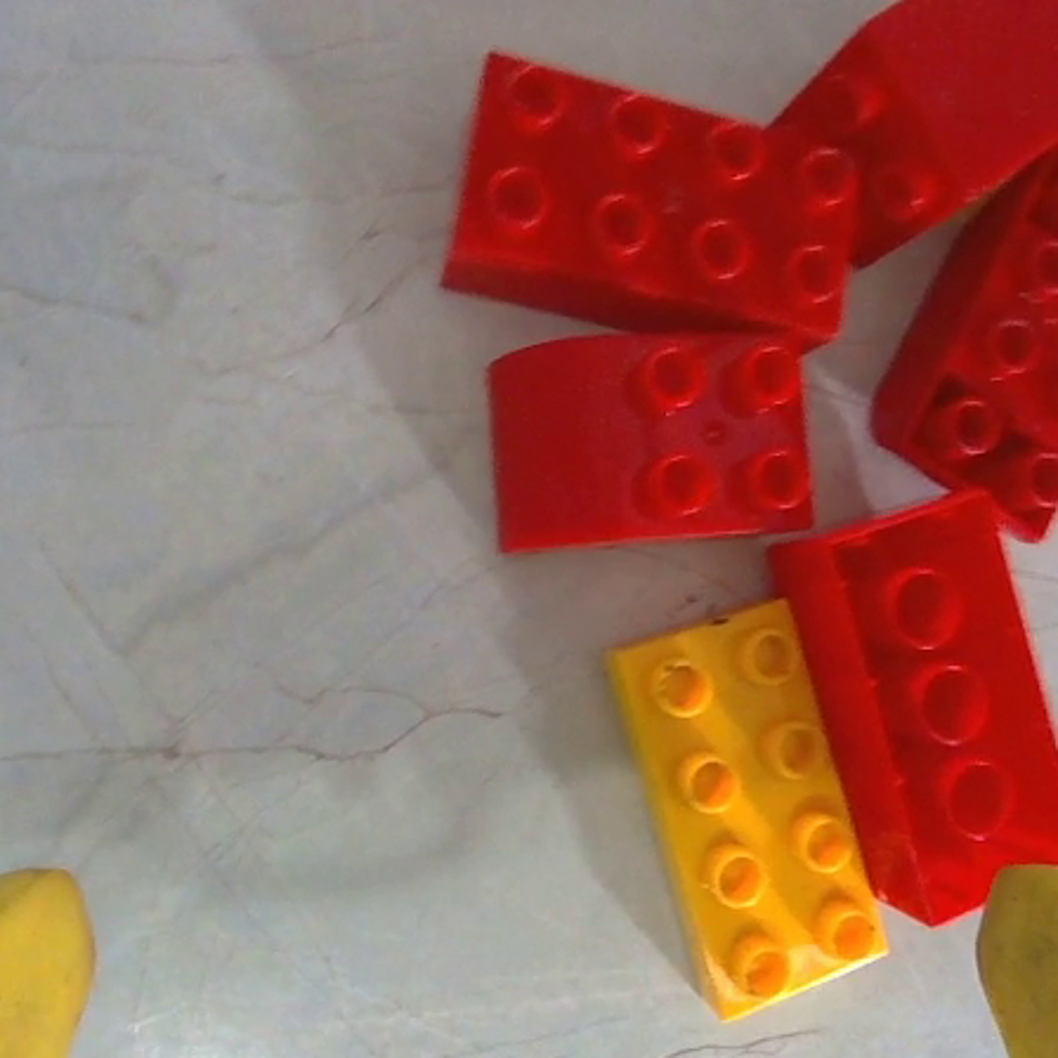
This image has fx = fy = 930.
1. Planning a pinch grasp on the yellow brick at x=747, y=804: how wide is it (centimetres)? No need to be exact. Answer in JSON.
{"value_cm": 3}
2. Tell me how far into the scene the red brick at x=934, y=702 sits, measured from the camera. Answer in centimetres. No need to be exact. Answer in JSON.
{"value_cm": 15}
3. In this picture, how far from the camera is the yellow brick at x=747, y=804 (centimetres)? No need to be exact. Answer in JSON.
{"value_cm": 15}
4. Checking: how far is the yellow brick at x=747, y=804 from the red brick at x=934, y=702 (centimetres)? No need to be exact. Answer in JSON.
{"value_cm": 3}
